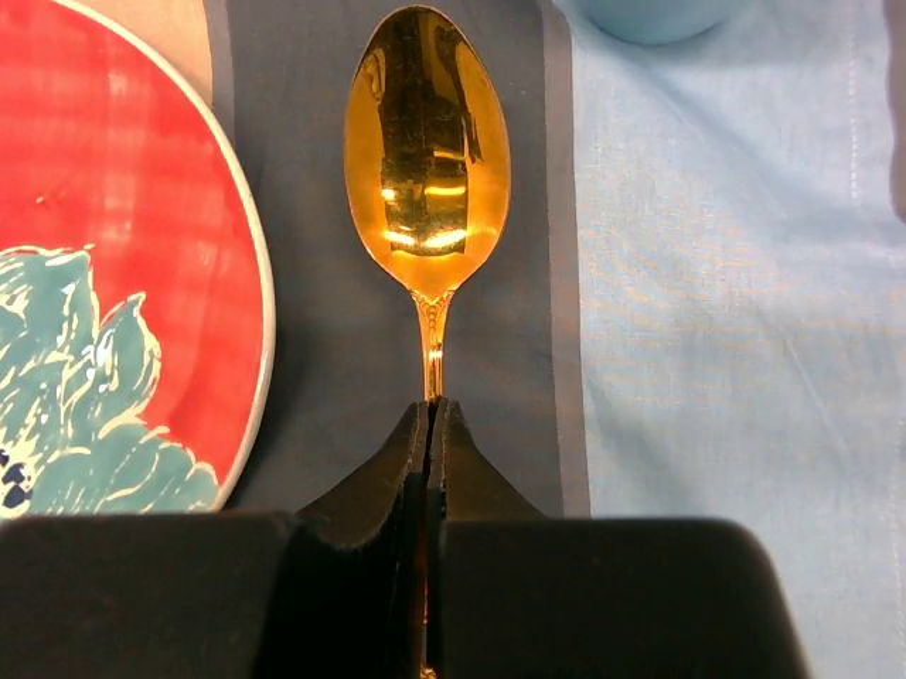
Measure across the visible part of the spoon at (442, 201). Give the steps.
Physical size ≈ 4.1 cm
Edges: (351, 211), (509, 195)
Size in pixels = √((509 − 351)² + (211 − 195)²) = 159 px
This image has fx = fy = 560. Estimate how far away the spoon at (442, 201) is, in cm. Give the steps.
Depth = focal length × physical size ÷ size in pixels = 560 × 4.1 ÷ 159 = 14.4 cm
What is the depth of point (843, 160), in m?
0.175
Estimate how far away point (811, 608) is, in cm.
16.8
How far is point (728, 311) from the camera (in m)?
0.173
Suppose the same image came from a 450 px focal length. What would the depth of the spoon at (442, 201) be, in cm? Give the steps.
Depth = focal length × physical size ÷ size in pixels = 450 × 4.1 ÷ 159 = 11.6 cm
